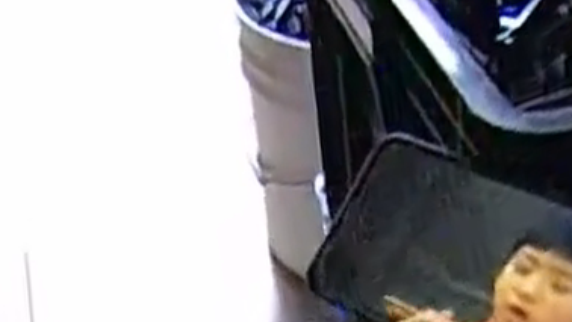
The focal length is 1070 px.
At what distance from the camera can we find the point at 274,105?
3.899ft

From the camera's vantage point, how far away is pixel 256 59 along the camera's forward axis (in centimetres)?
116.8

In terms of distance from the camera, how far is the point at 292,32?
1.12m

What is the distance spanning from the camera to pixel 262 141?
1.24 m

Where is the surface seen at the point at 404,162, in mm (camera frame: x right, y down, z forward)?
(52, 1, 472)

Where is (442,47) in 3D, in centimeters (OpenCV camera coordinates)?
(7.2, -5.2, 49.4)

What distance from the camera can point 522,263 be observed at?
41.7cm

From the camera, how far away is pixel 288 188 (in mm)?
1263

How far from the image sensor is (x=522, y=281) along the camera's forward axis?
0.42m

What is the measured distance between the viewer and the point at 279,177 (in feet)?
4.12

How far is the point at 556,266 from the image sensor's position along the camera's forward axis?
1.353 ft

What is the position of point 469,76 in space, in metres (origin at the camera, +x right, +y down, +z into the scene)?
(0.080, -0.037, 0.467)
